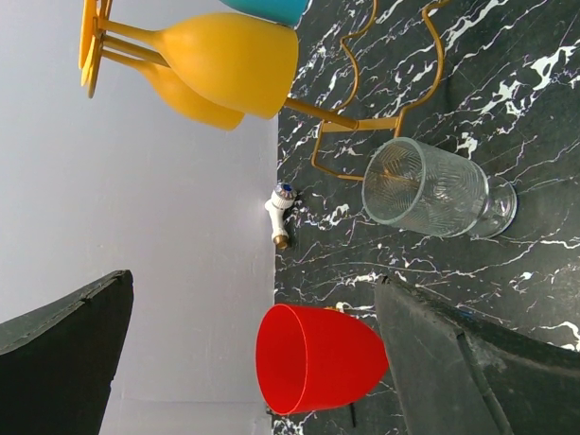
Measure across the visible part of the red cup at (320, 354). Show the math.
True size ≈ 7.4 cm
Edges: (314, 307), (327, 408)
Size in the image = √((327 - 314)² + (408 - 307)²) = 102 px
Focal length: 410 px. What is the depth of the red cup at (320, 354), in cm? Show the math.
Depth = focal length × true size / size in the image = 410 × 7.4 / 102 = 29.7 cm
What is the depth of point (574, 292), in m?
0.29
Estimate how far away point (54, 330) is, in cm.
9.3
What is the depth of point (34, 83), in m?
0.60
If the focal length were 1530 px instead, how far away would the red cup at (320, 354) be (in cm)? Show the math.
Depth = focal length × true size / size in the image = 1530 × 7.4 / 102 = 111.0 cm
